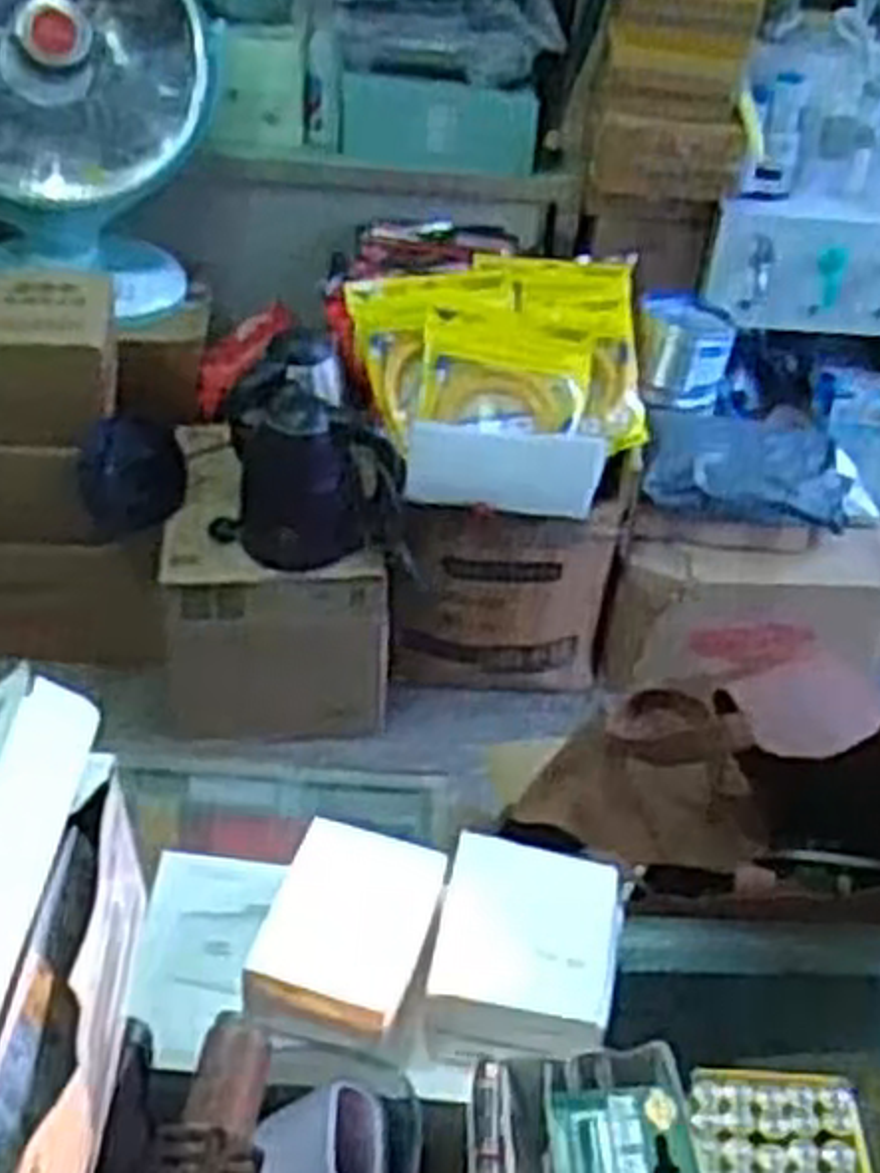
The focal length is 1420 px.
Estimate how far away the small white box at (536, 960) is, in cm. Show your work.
Opposite edges: (466, 831), (464, 1062)
Actual size ≈ 10.8 cm
Size in pixels = √((466 − 464)² + (1062 − 831)²) = 231 px
Depth = focal length × actual size / size in pixels = 1420 × 10.8 / 231 = 66.4 cm
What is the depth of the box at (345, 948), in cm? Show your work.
Opposite edges: (380, 832), (308, 1034)
Actual size ≈ 9.7 cm
Size in pixels = √((380 − 308)² + (1034 − 832)²) = 214 px
Depth = focal length × actual size / size in pixels = 1420 × 9.7 / 214 = 64.4 cm
